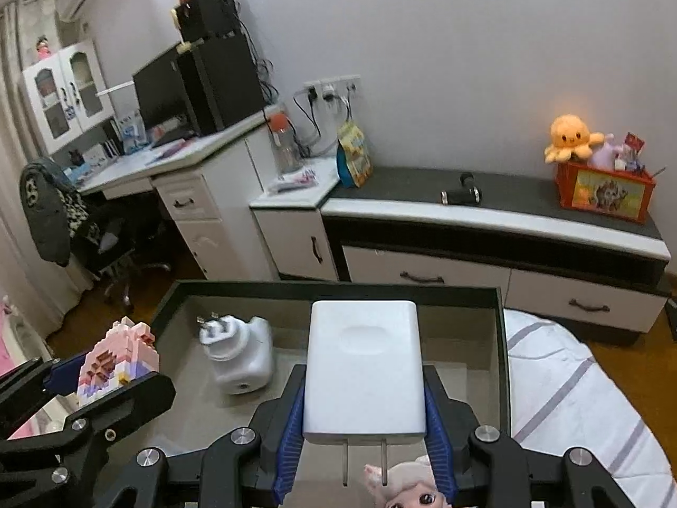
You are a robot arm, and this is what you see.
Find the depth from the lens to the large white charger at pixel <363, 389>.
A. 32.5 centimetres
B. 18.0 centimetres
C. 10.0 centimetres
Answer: C
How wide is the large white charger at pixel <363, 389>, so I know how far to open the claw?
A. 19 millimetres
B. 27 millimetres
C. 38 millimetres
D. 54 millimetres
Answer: C
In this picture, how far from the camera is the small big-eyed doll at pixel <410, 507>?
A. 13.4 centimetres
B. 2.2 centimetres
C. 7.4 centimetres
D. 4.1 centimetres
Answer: A
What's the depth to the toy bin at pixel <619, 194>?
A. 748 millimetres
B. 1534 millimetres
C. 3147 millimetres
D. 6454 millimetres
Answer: A
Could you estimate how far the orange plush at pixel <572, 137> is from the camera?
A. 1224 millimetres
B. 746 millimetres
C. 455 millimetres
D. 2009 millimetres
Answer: B
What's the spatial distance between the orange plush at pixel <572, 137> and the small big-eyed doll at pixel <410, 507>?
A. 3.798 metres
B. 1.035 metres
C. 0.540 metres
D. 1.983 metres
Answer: B
